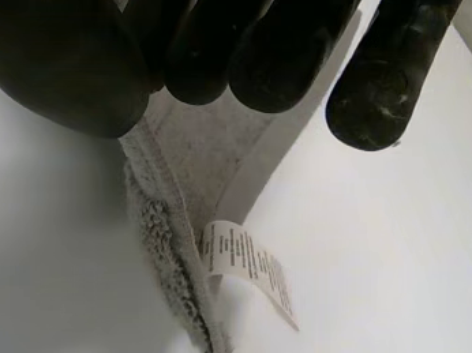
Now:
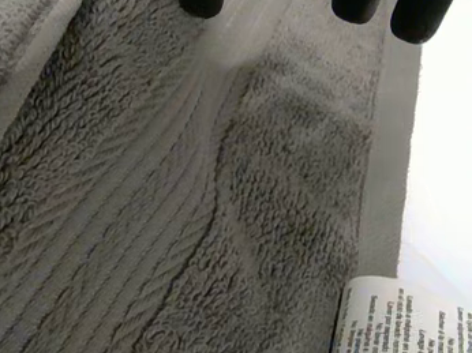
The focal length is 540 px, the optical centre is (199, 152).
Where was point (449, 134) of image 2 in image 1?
[298, 209]
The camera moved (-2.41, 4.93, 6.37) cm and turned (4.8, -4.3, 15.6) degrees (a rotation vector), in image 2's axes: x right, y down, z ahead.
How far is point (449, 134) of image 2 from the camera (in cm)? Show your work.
Same point in image 1: (298, 209)
Lens distortion: small
Corrected for the turn = (298, 209) rotated by (-4.8, 4.3, -15.6) degrees = (360, 221)
Shift in x = 360 - 449 = -89 px
Pixels from centre = 360 - 199 = 161 px
Depth = (focal length * move right - pixels from centre * move ahead) / shift = (540 * (-2.41) - 161 * 6.37) / (-89) = (-1301.4 - 1025.57) / (-89) = -2326.97 / (-89) = 26.1 cm
